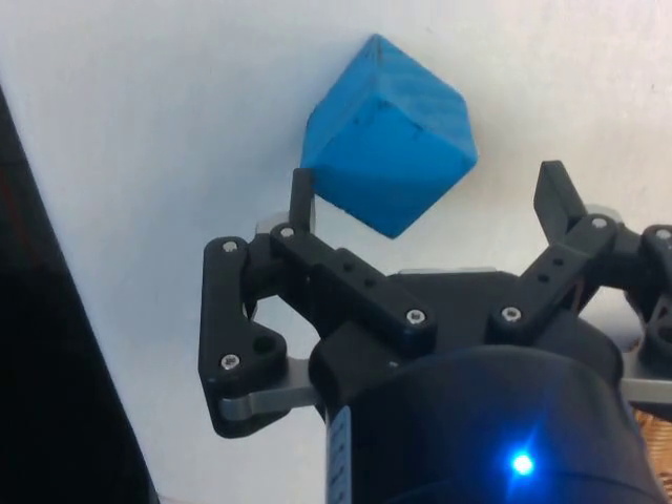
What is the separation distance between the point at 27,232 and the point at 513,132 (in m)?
1.350

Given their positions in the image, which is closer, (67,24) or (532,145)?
(67,24)

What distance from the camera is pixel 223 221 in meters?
0.332

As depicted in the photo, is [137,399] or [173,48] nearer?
[173,48]

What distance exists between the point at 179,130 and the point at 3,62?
0.257 ft

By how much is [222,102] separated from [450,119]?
105 millimetres

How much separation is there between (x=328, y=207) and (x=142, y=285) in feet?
0.407

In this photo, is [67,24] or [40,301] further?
[40,301]

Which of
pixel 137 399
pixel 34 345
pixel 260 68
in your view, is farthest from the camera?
pixel 34 345

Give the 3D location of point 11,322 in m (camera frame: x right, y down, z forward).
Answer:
(-0.763, 0.139, 1.503)

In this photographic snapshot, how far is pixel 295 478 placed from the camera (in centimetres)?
50.4

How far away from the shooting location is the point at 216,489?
1.721 ft

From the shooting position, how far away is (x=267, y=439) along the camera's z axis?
46.8 cm

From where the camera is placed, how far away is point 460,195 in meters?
0.311

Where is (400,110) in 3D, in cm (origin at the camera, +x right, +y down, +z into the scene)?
(2.1, -5.2, 21.7)

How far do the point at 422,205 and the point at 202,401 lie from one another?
26.2cm

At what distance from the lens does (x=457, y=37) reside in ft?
0.852

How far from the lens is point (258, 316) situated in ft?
1.249

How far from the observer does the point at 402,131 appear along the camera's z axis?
0.729ft

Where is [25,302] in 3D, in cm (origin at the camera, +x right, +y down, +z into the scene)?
(-73.2, 9.2, 150.8)

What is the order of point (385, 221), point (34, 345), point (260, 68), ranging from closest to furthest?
point (385, 221) → point (260, 68) → point (34, 345)

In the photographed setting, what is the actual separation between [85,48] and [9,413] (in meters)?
1.324

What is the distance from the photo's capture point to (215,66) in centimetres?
27.5
